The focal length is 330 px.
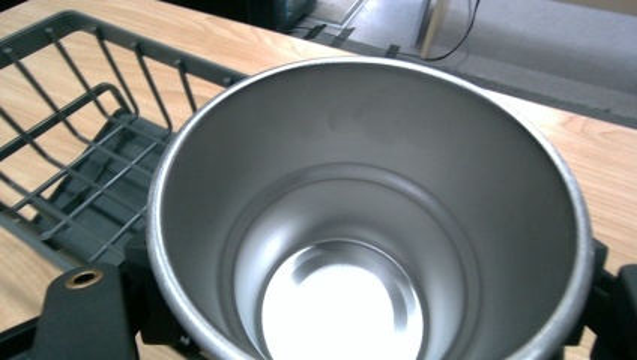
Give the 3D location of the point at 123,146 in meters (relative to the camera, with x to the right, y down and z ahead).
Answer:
(-0.116, -0.021, 0.194)

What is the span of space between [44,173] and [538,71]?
1.836 m

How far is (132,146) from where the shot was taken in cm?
19.4

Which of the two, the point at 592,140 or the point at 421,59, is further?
the point at 421,59

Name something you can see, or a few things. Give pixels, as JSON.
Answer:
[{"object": "cup", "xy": [368, 218]}, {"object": "basket", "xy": [71, 143]}]

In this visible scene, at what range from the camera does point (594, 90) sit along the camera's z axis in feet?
4.660

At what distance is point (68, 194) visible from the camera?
0.187 metres

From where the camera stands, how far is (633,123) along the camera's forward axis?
129.2cm

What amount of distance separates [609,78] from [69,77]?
1.981 metres

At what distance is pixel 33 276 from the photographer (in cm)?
18.4

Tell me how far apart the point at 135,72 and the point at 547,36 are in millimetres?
2056

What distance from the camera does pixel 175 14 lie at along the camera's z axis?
1.222 feet

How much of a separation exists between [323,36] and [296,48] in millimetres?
1449

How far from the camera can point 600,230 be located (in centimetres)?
20.9

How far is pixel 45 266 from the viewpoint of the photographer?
0.615ft

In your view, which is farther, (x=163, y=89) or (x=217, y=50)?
(x=217, y=50)

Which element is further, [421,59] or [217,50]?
[421,59]

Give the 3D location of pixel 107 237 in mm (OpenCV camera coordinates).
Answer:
(-114, 31, 175)
